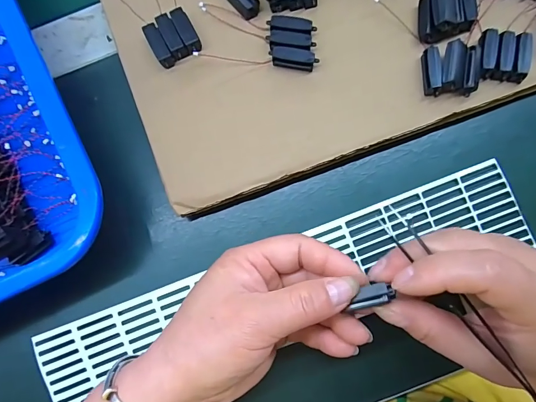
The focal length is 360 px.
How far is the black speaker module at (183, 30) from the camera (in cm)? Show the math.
Endpoints: (174, 8), (197, 52)
Physical size ≈ 3.2 cm
Size in pixels = sqrt((197 - 174)^2 + (52 - 8)^2) = 50 px
Distance from the camera = focal length * physical size / size in pixels = 360 * 3.2 / 50 = 23.0 cm
